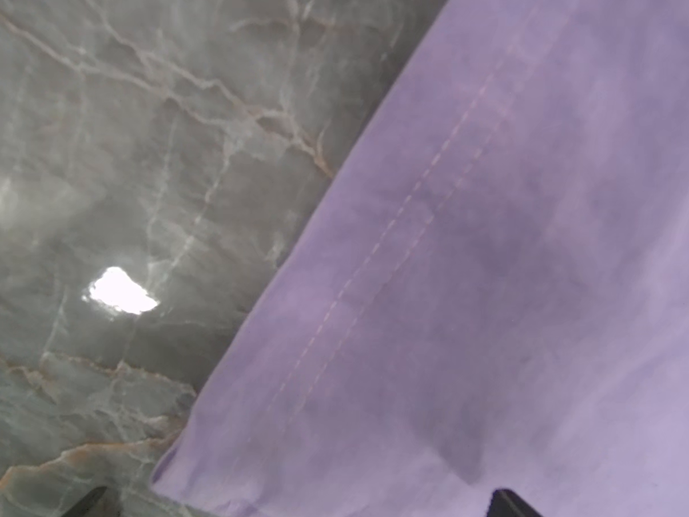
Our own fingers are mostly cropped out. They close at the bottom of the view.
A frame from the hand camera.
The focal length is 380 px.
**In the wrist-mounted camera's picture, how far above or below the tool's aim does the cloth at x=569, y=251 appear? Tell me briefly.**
Move 0.055 metres up.

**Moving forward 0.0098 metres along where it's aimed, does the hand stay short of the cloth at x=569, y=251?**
yes

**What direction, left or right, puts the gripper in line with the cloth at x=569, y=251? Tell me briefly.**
Confirmed: right.

